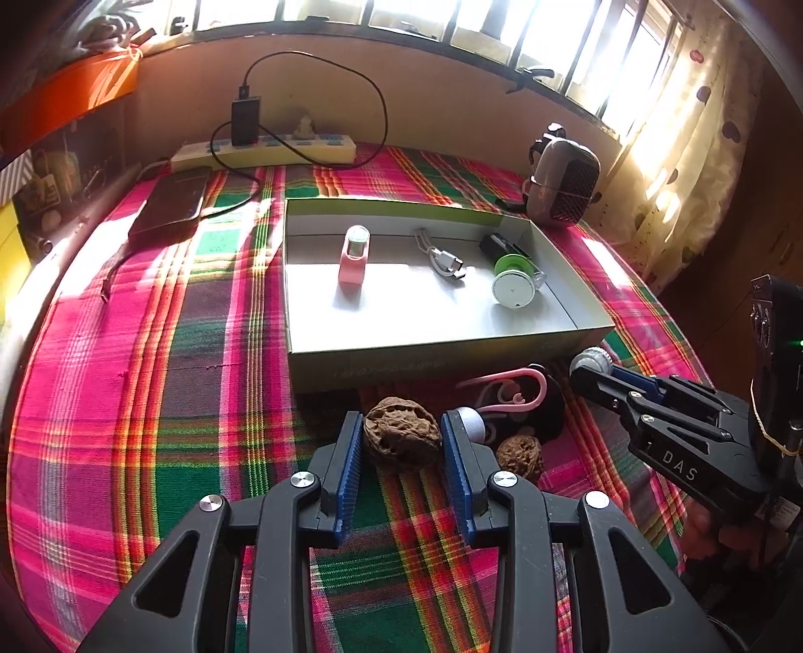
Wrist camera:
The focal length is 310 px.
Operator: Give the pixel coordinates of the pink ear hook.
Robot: x=541, y=389
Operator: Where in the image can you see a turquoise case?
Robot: Not in frame.
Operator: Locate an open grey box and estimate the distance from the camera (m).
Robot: x=402, y=359, 0.154 m
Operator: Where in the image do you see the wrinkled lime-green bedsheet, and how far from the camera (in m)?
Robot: No wrinkled lime-green bedsheet visible.
